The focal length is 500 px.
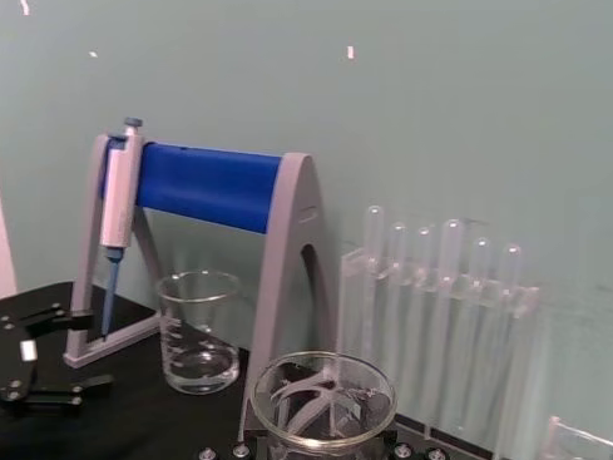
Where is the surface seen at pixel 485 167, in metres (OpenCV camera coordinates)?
(0.148, -0.052, 0.415)

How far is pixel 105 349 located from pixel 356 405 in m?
0.53

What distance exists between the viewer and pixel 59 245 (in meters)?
0.90

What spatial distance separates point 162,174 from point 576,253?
38.9cm

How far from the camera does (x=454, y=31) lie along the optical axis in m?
0.41

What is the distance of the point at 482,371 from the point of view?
44.9 cm

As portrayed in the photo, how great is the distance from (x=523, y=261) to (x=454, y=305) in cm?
7.3

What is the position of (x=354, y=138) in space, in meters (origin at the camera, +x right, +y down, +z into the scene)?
(0.046, -0.088, 0.485)

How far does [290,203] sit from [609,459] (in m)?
0.33

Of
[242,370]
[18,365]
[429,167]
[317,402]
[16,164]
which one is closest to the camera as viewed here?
[317,402]

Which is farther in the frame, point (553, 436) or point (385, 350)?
point (385, 350)

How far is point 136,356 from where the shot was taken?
610 mm

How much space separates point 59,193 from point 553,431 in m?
0.81

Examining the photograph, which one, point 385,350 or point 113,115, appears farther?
point 113,115

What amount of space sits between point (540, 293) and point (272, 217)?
0.23m

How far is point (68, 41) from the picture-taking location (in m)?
0.74

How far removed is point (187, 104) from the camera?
61.5cm

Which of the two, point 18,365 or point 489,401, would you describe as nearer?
point 18,365

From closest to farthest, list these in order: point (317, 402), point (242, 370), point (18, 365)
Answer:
1. point (317, 402)
2. point (18, 365)
3. point (242, 370)

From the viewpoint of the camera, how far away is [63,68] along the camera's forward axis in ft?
2.48

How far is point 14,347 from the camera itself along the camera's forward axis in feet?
1.21

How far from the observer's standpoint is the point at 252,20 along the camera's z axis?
1.732ft

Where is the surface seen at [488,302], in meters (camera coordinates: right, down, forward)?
(0.137, 0.055, 0.373)
